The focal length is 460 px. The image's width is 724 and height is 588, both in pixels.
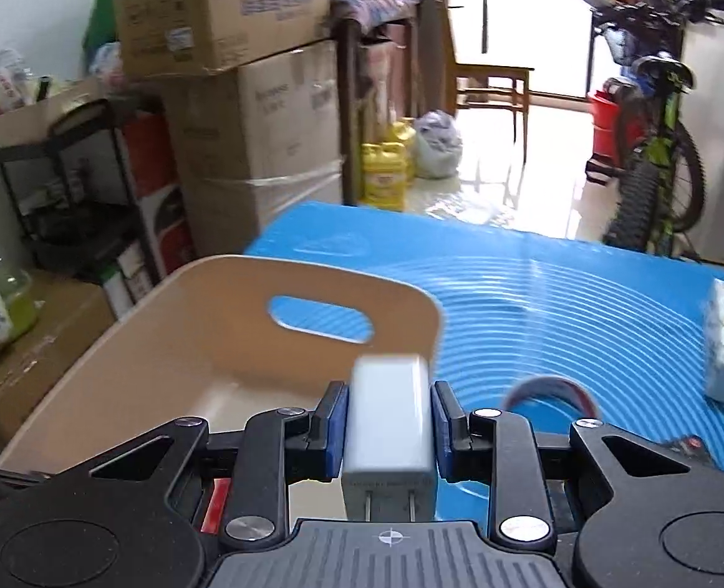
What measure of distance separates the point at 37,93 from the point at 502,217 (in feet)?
4.664

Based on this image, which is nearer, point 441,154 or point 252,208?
point 252,208

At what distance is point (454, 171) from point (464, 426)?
181.1cm

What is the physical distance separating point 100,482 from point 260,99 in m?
0.962

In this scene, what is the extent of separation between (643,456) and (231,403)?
0.342 metres

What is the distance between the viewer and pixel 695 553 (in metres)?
0.042

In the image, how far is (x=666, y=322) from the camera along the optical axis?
1.338 feet

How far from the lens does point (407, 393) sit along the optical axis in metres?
0.119

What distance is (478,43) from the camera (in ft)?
8.723

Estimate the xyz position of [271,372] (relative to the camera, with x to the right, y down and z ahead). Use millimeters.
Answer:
(-74, 64, 374)

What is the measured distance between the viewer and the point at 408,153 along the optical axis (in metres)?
1.696

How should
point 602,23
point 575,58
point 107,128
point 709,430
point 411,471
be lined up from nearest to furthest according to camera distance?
point 411,471 → point 709,430 → point 107,128 → point 602,23 → point 575,58

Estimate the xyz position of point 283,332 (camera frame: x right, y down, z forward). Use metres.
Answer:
(-0.060, 0.029, 0.354)

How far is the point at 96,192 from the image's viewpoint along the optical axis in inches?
41.53

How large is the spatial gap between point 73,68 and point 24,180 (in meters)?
0.371

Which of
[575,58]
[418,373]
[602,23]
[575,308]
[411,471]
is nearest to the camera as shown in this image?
[411,471]

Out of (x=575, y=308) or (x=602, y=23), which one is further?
(x=602, y=23)

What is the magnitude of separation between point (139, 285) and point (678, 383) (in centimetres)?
114.4

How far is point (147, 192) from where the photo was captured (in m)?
1.033

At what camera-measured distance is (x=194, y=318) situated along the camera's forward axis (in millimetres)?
342

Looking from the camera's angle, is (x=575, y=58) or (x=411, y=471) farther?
(x=575, y=58)

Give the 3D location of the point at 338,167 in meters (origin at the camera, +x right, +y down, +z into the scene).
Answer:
(-0.070, -0.358, 1.291)

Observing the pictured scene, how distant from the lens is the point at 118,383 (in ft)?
0.915
